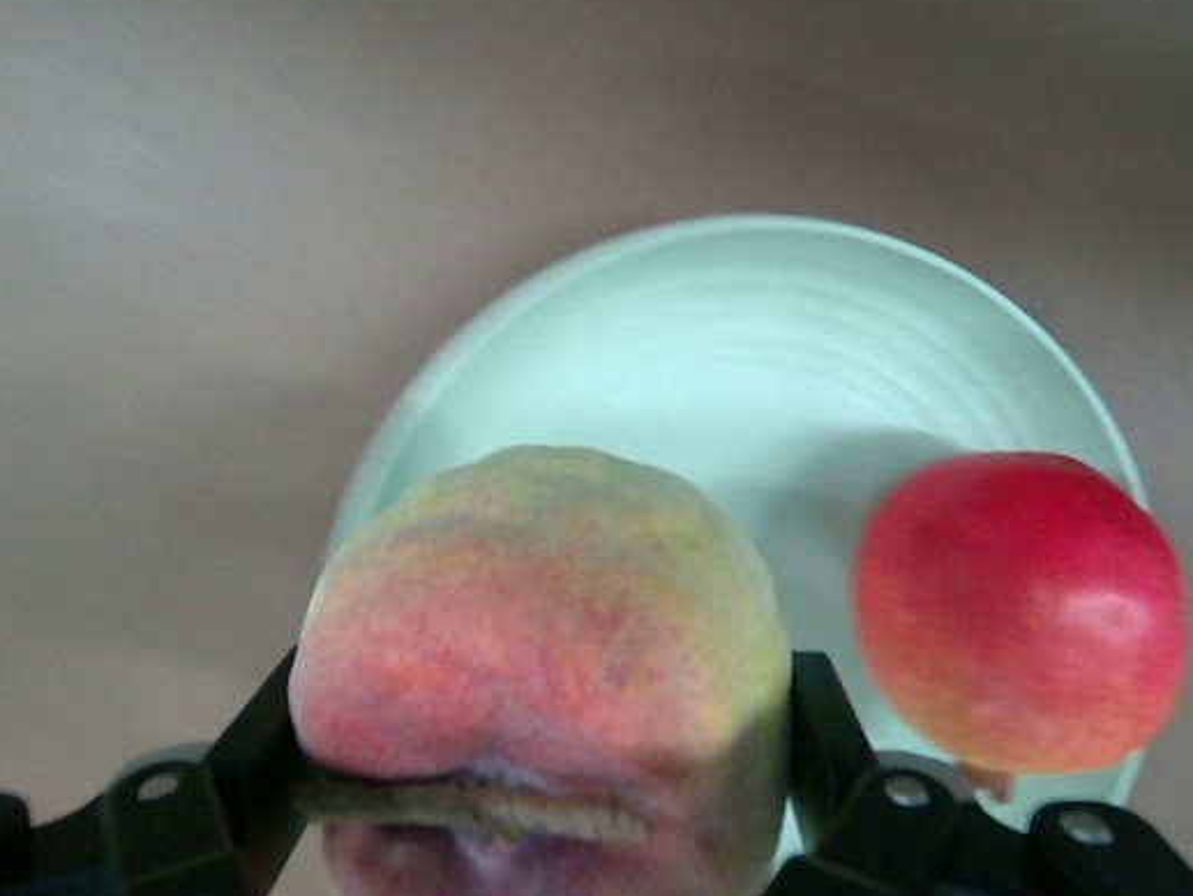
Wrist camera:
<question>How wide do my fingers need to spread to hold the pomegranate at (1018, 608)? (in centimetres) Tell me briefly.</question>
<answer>About 7.7 cm, judging by the image.</answer>
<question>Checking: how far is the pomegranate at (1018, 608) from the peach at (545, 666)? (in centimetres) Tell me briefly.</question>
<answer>It's about 13.3 cm.</answer>
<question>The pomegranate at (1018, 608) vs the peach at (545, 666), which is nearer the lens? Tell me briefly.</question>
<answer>Looks like the peach.</answer>
